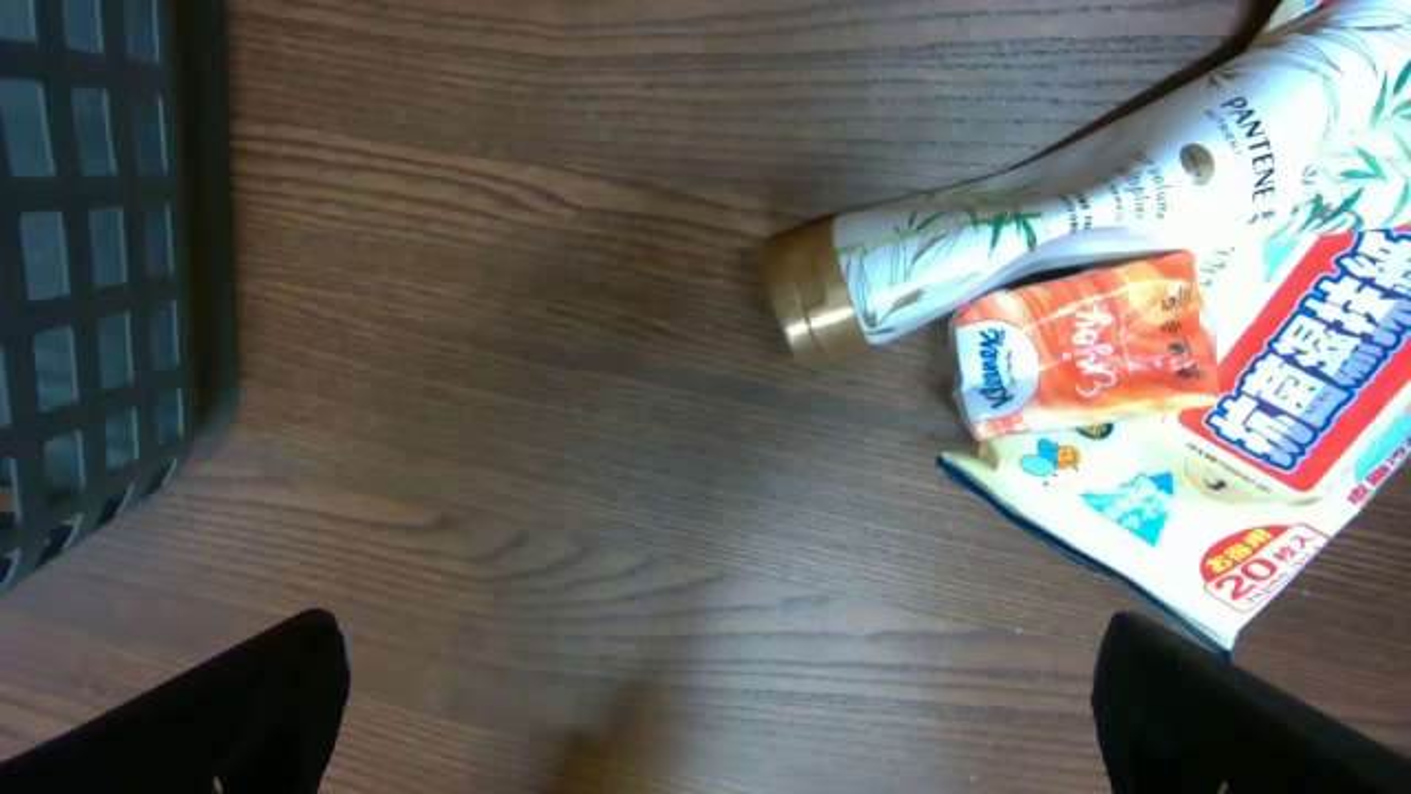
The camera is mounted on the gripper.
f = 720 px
Question: I'd like the distance from the camera to the white Pantene tube.
Answer: Maybe 199mm.

Question: The packet at x=1085, y=349 width?
Answer: Probably around 48mm.

Question: From the camera, how far is the packet at x=1085, y=349?
Answer: I'd say 233mm.

Question: What's the distance between the packet at x=1085, y=349 and the white Pantene tube at x=1262, y=155?
Answer: Somewhere around 70mm.

